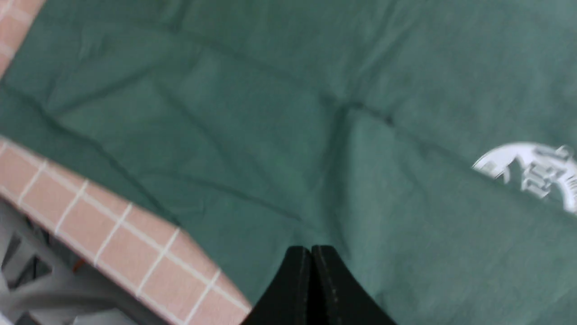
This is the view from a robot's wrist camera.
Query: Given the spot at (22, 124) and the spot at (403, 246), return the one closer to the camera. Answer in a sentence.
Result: Weighing the spot at (22, 124) against the spot at (403, 246) for camera distance, the nearer is the spot at (403, 246).
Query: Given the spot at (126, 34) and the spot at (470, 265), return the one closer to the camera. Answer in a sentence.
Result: Weighing the spot at (126, 34) against the spot at (470, 265) for camera distance, the nearer is the spot at (470, 265).
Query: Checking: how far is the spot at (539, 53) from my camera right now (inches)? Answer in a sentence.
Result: Looking through the camera, the spot at (539, 53) is about 11.9 inches away.
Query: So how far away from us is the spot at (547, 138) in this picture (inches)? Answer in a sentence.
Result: The spot at (547, 138) has a depth from the camera of 11.4 inches.
